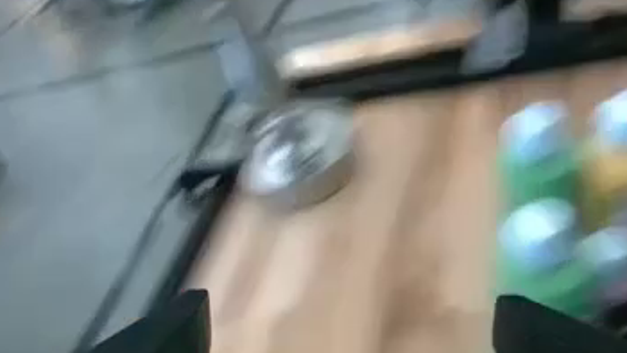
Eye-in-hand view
nearest pick (the point at (180, 104), the point at (491, 189))	the point at (491, 189)
closest to lens, the point at (68, 6) or the point at (210, 95)	the point at (210, 95)
camera range to the point at (24, 310)	2.2 m
less depth (the point at (42, 58) vs the point at (536, 126))	the point at (536, 126)
d(the point at (68, 6), the point at (491, 189))	5.3 m
